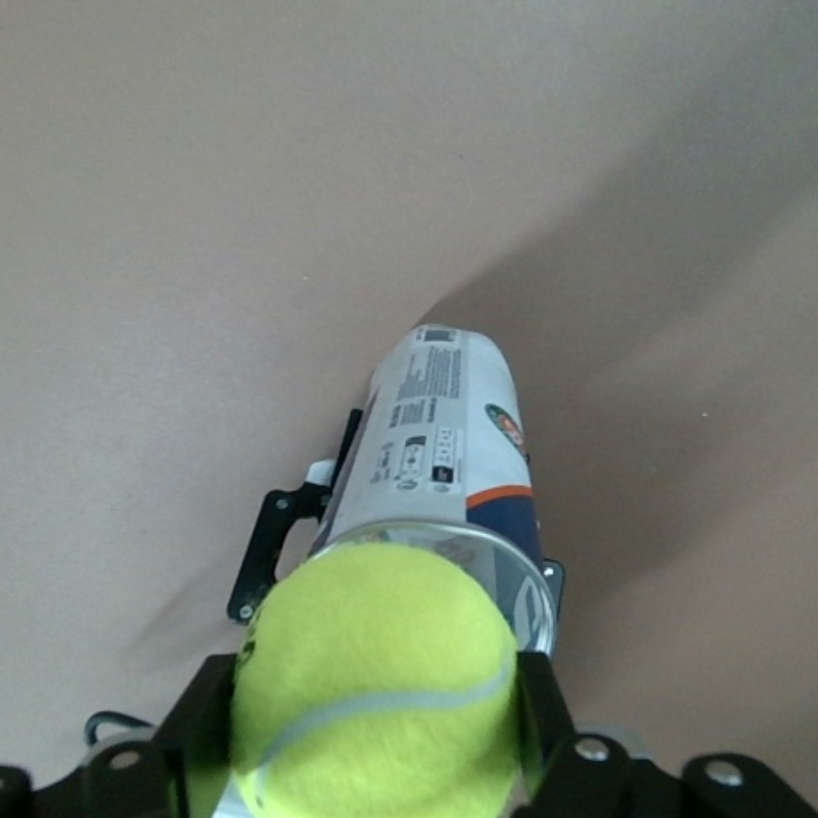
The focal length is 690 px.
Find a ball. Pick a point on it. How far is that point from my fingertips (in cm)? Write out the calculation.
Where the fingertips would meet: at (376, 680), depth ≈ 16.4 cm
Ball: at (376, 738), depth ≈ 12.7 cm
Ahead = object depth − fingertip depth = 12.7 − 16.4 = -3.7 cm
Right of the fingertips ≈ 0.2 cm
Down from the fingertips ≈ -0.2 cm
Straight-line distance = √(ahead² + right² + down²) = √((-3.7)² + 0.2² + (-0.2)²) = 3.7 cm
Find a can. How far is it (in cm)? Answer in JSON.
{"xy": [436, 470], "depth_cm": 19.3}
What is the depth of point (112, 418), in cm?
39.3
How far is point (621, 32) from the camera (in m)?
0.305
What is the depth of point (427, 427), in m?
0.217
